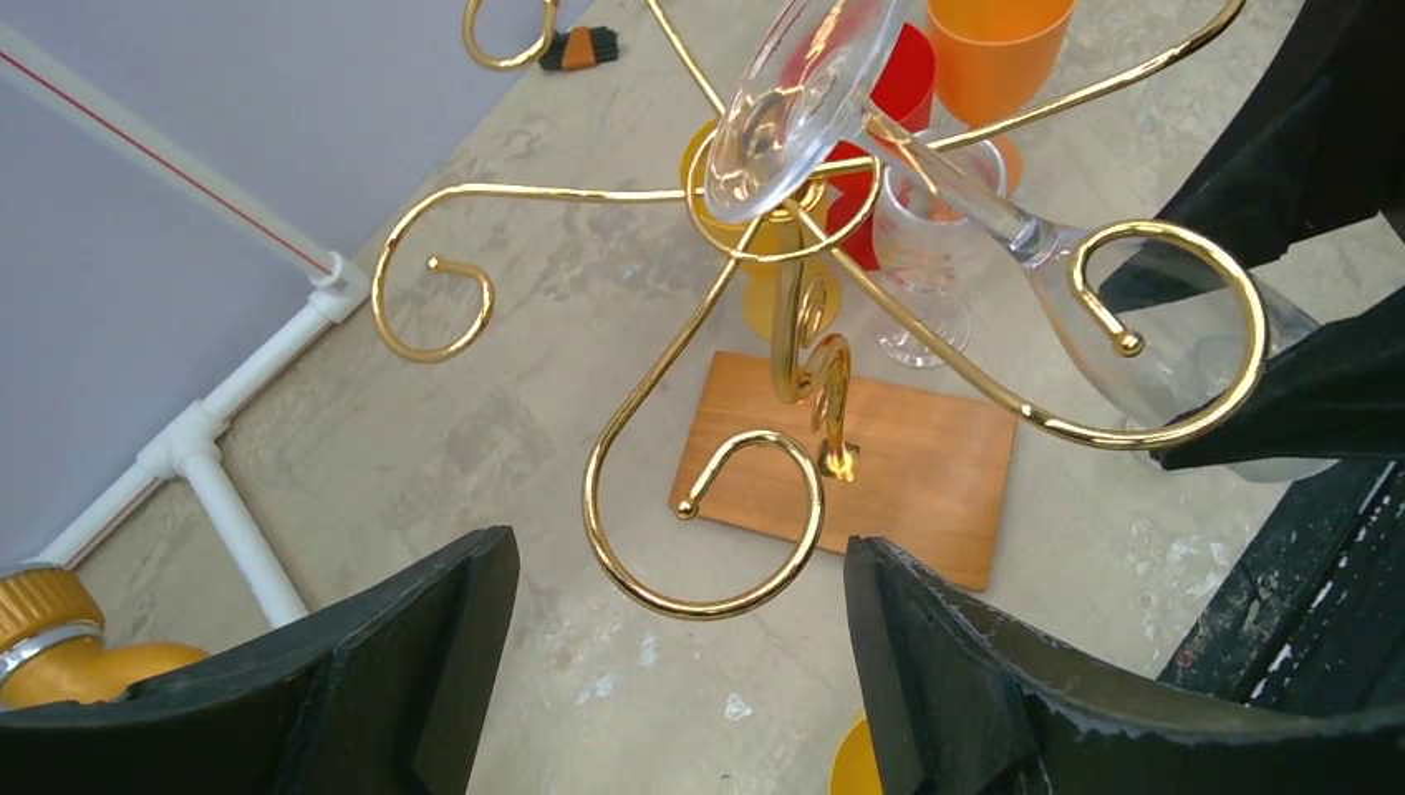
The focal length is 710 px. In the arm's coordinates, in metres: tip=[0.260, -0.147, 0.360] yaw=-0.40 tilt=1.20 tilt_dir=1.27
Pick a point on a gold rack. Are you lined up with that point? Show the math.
Gold rack: pixel (827, 360)
Spot straight below the gripper: (822, 613)
Offset right in the picture ≈ 0.022 m
Offset up in the picture ≈ 0.107 m
Picture right, in the arm's axes = (cos(yaw), sin(yaw)) = (cos(-0.40), sin(-0.40)) = (0.921, -0.389)
Picture up, in the arm's axes = (-sin(yaw), cos(yaw)) = (0.389, 0.921)
Move = offset right × picture right + offset up × picture up = 0.022 × (0.921, -0.389) + 0.107 × (0.389, 0.921) = (0.062, 0.090) m
Target = tip + move = (0.260, -0.147) + (0.062, 0.090) = (0.322, -0.057) m
Length of the move = √(0.062² + 0.090²) = 0.109 m
Lined up (within 0.02 m)? 0.109 ≥ 0.02, so no
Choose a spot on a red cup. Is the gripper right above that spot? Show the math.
Red cup: pixel (905, 83)
Spot straight below the gripper: (822, 613)
Offset right in the picture ≈ 0.074 m
Offset up in the picture ≈ 0.285 m
Picture right, in the arm's axes = (cos(yaw), sin(yaw)) = (cos(-0.40), sin(-0.40)) = (0.921, -0.389)
Picture up, in the arm's axes = (-sin(yaw), cos(yaw)) = (0.389, 0.921)
Move = offset right × picture right + offset up × picture up = 0.074 × (0.921, -0.389) + 0.285 × (0.389, 0.921) = (0.179, 0.234) m
Target = tip + move = (0.260, -0.147) + (0.179, 0.234) = (0.439, 0.087) m
Length of the move = √(0.179² + 0.234²) = 0.295 m
Lined up (within 0.02 m)? 0.295 ≥ 0.02, so no
